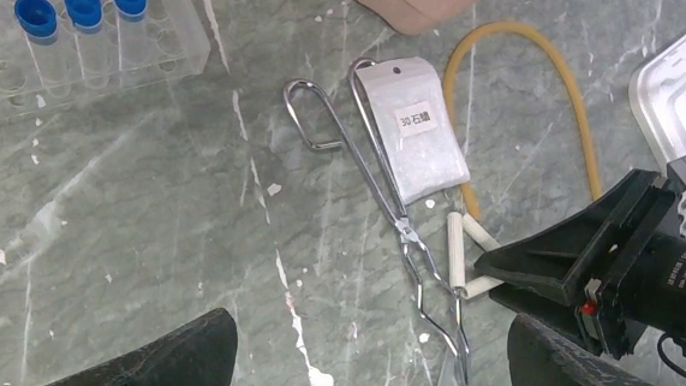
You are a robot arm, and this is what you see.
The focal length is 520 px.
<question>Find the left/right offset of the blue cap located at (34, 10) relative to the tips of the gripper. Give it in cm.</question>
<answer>Should be 13.2 cm to the left.</answer>
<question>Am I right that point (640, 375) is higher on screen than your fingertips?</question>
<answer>No.</answer>
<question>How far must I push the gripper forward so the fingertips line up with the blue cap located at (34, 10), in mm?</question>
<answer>About 116 mm along the axis.</answer>
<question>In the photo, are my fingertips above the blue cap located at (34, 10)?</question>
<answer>No.</answer>
